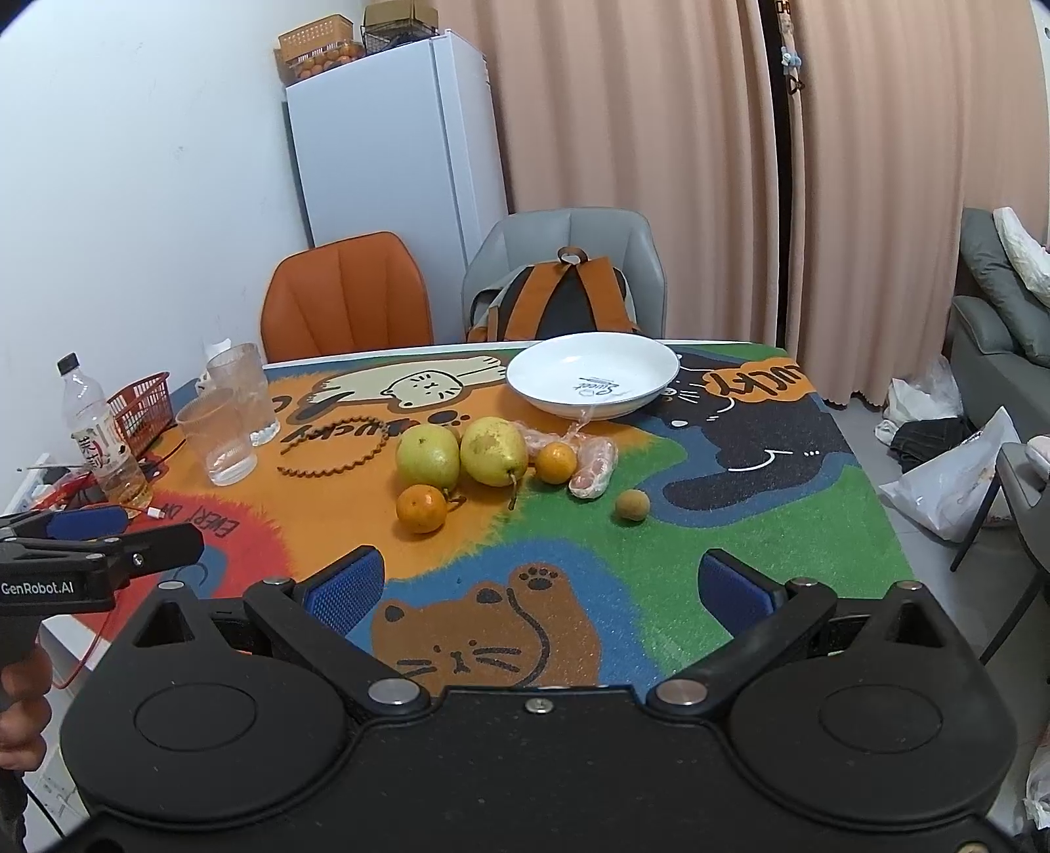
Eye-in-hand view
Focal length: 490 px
- distance the orange near column 422, row 507 to the plastic-wrapped fruit near column 592, row 476: 149 millimeters.
- the orange physical width: 45 millimeters.
- more remote of the plastic-wrapped fruit near column 592, row 476 and the empty white plate: The empty white plate.
- far object the red basket vs the small brown fruit near column 632, row 506: The red basket.
- the orange range from camera: 398 millimeters.
